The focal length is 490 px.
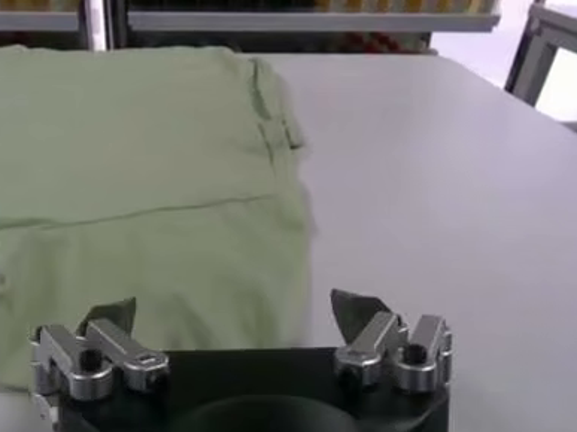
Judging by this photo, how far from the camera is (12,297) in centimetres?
24.1

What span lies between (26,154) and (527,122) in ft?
1.52

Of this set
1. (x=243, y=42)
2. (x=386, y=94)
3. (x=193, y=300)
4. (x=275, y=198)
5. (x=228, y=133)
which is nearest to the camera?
(x=193, y=300)

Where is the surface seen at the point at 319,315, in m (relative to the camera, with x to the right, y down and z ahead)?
(0.015, 0.052, 0.265)

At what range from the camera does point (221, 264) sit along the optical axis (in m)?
0.28

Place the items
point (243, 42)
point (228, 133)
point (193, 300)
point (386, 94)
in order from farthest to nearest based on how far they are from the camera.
1. point (243, 42)
2. point (386, 94)
3. point (228, 133)
4. point (193, 300)

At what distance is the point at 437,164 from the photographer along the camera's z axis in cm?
41.6

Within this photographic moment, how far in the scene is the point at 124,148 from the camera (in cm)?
37.5

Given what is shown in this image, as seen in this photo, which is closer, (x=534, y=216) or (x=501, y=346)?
(x=501, y=346)

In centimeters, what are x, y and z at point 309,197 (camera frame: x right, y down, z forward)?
(1.4, -1.4, 35.5)

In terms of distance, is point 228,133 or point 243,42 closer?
point 228,133

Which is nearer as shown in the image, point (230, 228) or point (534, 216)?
point (230, 228)

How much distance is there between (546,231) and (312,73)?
1.033 ft

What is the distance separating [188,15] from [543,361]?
0.99 m

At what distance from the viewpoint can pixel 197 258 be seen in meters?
0.29

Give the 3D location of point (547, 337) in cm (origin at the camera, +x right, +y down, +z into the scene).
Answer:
(13.3, 6.3, 27.5)

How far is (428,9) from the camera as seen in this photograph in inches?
46.67

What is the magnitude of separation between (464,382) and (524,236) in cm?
14.0

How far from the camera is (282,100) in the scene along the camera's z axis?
0.49 meters

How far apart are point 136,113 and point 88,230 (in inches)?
6.72

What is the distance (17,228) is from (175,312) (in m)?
0.12

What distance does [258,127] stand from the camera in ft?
1.41

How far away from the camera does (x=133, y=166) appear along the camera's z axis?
35.6cm
